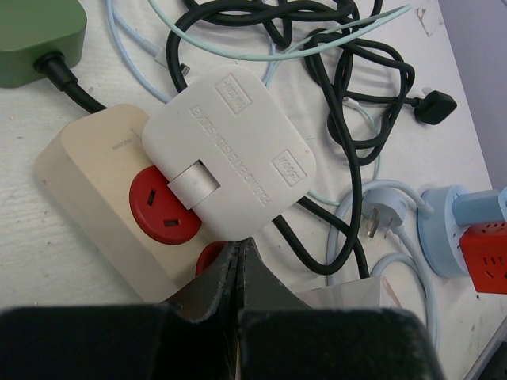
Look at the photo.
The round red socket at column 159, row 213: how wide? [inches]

It measures about 0.8 inches.

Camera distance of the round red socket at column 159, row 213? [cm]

It's about 12.7 centimeters away.

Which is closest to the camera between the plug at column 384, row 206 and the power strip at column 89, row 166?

The power strip, I think.

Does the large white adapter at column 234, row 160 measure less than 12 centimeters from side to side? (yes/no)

yes

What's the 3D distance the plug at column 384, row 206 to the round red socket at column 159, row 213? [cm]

About 18.5 centimeters, straight-line.

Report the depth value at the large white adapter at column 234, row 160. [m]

0.124 meters or so.

